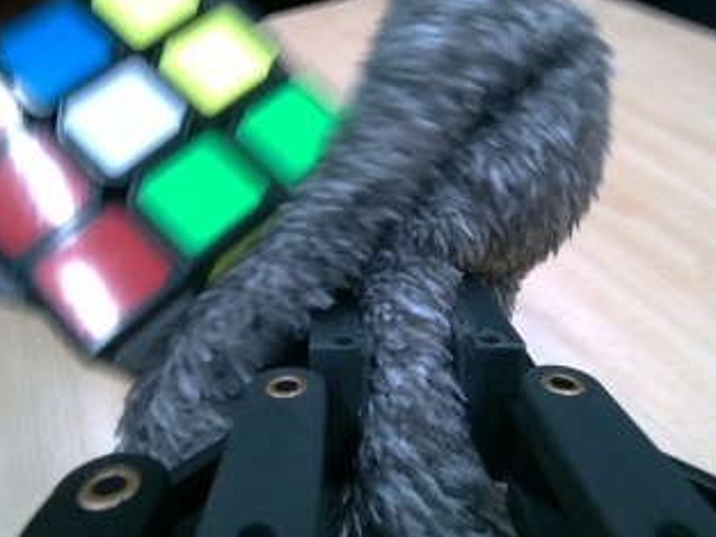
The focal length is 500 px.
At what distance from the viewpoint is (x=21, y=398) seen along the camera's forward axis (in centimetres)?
21.3

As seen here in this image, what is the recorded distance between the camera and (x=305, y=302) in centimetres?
8.3

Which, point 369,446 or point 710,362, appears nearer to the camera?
point 369,446

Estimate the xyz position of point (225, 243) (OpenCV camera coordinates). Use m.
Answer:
(-0.034, -0.007, 0.129)

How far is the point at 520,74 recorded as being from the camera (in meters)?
0.09

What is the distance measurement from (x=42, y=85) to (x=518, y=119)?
0.422 ft

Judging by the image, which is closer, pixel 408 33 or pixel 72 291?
pixel 408 33

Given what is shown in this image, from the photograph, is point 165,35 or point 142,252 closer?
point 142,252

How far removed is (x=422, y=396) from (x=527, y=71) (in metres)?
0.06

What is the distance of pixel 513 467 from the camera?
0.07m

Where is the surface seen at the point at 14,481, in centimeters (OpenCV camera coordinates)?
(-13.4, 8.3, 19.0)

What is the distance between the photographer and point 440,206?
0.284ft

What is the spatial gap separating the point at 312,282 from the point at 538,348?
172mm

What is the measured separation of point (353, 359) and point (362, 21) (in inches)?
18.52

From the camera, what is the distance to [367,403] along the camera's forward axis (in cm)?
7.5

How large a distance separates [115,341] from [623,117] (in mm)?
358

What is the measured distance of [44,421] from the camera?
206mm

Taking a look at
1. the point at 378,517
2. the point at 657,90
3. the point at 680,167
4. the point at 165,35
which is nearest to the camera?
the point at 378,517

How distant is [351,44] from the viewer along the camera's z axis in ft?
1.45

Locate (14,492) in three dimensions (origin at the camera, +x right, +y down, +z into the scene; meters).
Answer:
(-0.131, 0.086, 0.187)

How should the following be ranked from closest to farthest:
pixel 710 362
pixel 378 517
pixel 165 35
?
pixel 378 517, pixel 165 35, pixel 710 362

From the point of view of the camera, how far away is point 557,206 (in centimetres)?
9.1

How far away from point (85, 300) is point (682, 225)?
29.4 cm
